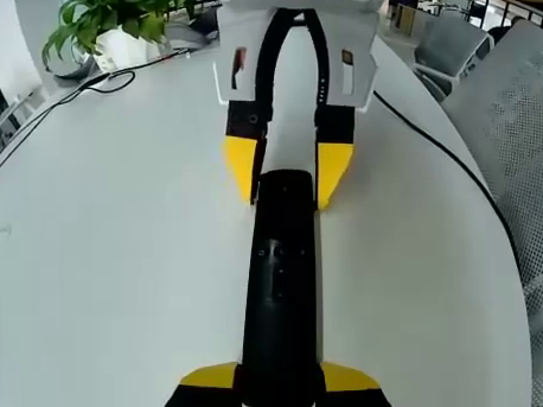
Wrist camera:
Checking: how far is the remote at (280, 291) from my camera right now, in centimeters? 12.4 cm
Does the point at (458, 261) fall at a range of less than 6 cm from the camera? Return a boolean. false
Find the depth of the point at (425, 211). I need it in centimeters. 17.2 cm
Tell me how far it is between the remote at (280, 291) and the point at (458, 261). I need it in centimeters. 13.4 cm
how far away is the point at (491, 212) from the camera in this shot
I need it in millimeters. 167 mm
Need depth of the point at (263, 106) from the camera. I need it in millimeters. 140 mm
